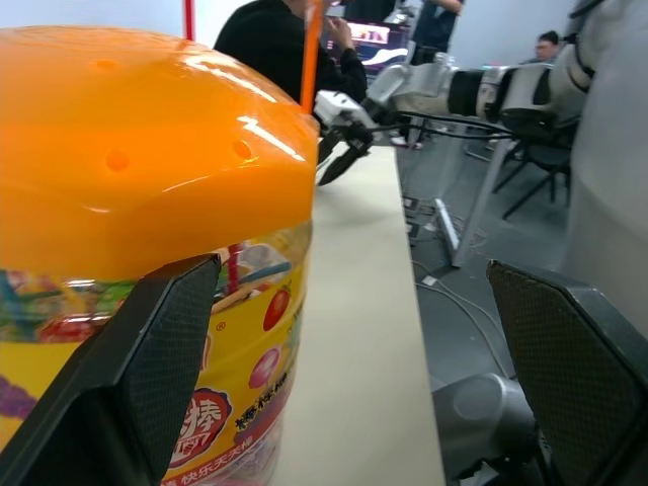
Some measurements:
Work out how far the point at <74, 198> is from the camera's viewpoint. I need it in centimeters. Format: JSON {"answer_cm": 7.3}
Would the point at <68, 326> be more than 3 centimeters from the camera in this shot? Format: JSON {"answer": true}
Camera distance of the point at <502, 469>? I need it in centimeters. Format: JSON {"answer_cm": 40.3}
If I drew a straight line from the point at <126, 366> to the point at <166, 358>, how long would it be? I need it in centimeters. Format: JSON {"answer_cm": 1.1}
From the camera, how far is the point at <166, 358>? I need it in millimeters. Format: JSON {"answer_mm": 69}
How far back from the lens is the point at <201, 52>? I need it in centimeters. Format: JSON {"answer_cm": 11.9}
